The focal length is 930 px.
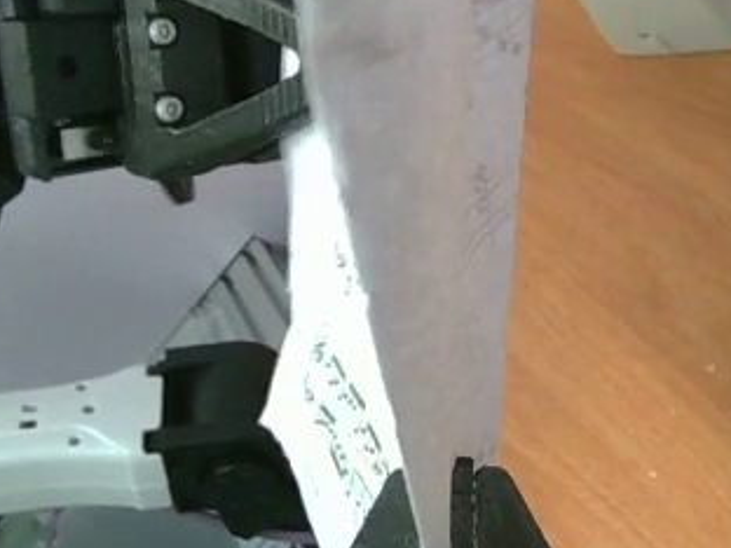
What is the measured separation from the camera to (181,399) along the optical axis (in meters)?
0.497

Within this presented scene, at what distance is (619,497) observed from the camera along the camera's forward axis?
1.538 ft

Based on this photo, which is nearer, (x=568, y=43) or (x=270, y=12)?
(x=270, y=12)

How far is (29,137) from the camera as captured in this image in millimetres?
261

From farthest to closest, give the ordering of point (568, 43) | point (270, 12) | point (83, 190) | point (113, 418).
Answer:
point (83, 190) > point (568, 43) > point (113, 418) > point (270, 12)

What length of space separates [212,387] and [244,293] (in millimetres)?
317

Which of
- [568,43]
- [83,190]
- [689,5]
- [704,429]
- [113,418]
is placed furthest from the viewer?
[83,190]

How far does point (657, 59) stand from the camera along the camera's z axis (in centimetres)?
59.1

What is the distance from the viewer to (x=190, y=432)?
1.582 ft

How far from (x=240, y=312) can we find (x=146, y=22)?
0.568m

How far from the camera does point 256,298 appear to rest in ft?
2.611

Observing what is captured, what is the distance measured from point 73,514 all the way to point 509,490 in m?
0.829

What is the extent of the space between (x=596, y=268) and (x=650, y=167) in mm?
72

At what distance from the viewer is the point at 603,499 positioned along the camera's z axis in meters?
0.475

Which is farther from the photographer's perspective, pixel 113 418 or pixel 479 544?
pixel 113 418

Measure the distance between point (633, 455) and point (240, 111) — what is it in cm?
32.0

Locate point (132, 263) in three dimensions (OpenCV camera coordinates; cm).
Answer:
(-20.0, -1.1, 81.8)

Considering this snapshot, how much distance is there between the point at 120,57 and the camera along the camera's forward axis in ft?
0.858

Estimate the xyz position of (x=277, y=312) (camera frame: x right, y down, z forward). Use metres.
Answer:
(-0.070, 0.030, 0.763)

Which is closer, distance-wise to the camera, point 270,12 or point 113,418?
point 270,12

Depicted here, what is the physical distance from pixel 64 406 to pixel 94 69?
0.276 m

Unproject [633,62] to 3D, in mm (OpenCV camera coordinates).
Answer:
(183, -145, 608)

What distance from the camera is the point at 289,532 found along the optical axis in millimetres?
537
